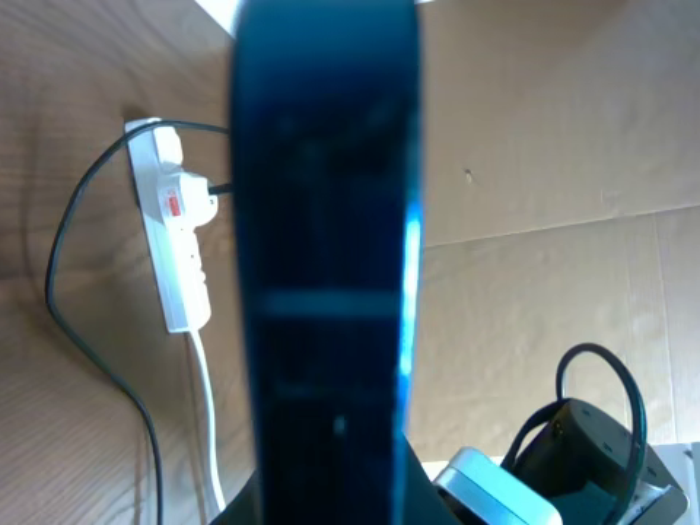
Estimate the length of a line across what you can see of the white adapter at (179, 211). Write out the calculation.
True size: about 19.6 cm
Endpoints: (161, 127), (205, 323)
Apparent size = sqrt((205 - 161)^2 + (323 - 127)^2) = 201 px
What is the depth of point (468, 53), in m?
0.793
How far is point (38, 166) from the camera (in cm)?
32.1
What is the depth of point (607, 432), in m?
0.243
